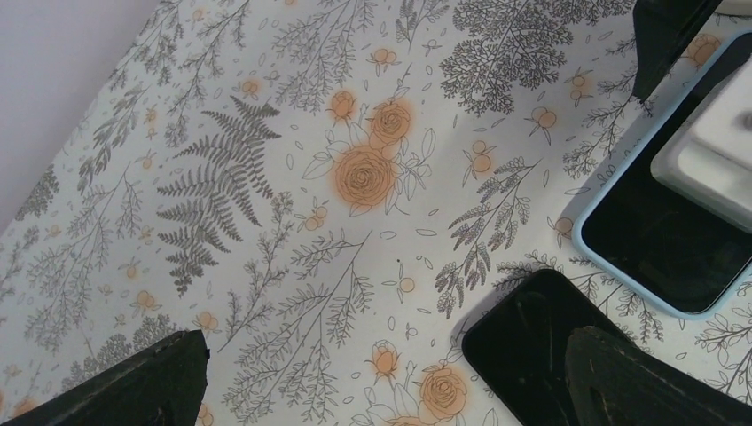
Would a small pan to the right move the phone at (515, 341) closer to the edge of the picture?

no

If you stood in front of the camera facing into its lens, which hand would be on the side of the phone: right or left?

left

